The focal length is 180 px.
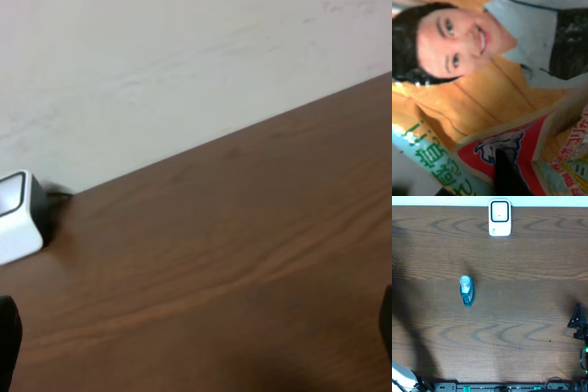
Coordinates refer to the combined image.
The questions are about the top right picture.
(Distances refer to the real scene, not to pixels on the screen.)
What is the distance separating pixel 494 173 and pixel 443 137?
0.086 feet

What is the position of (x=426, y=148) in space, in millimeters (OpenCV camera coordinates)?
(-22, 18, 61)

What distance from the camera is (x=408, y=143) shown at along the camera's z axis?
0.193 feet

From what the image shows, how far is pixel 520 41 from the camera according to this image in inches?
2.15

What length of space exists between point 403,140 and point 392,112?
0.033ft

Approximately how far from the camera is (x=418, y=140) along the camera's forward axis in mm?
60

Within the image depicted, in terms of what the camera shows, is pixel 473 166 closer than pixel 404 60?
No

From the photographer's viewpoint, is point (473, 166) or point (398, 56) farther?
point (473, 166)

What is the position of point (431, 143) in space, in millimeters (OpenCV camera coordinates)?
(-21, 16, 62)

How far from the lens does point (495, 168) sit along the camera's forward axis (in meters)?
0.075

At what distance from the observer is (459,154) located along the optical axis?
69 millimetres

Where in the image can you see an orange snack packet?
(469, 93)

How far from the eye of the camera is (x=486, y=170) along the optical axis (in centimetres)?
7.3

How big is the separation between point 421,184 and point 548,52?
11.2 centimetres

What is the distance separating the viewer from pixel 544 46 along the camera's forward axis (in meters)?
0.056

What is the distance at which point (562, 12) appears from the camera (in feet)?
0.177
